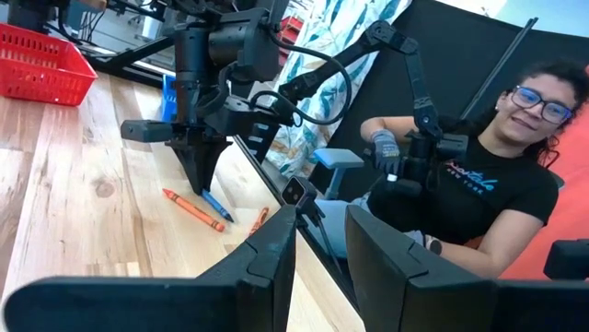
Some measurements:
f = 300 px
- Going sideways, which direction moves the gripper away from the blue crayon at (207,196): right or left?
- right
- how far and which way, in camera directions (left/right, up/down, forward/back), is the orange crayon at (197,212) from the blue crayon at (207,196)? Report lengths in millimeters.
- left 2 millimeters, down 16 millimeters, back 36 millimeters
